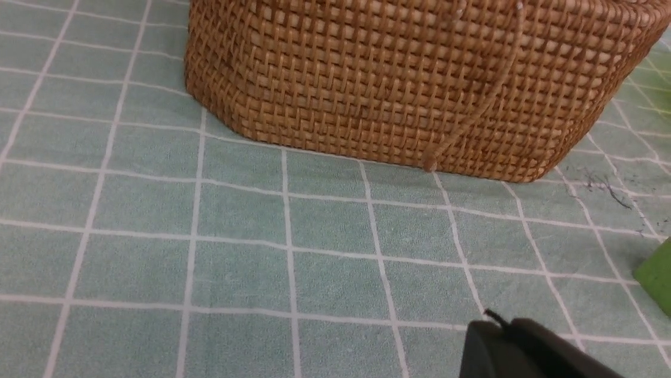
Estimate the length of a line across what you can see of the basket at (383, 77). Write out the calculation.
Physical size ≈ 25.2 cm
Opposite edges: (187, 91), (616, 91)
Size in the image = 616 - 187 = 429 px
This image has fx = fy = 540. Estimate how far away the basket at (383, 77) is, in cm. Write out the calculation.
Depth = focal length × physical size / size in the image = 540 × 25.2 / 429 = 31.7 cm
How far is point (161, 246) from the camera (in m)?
0.249
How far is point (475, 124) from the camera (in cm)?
31.0
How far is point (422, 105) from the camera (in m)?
0.301
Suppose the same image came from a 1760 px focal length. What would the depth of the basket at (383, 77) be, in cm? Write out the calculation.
Depth = focal length × physical size / size in the image = 1760 × 25.2 / 429 = 103.4 cm
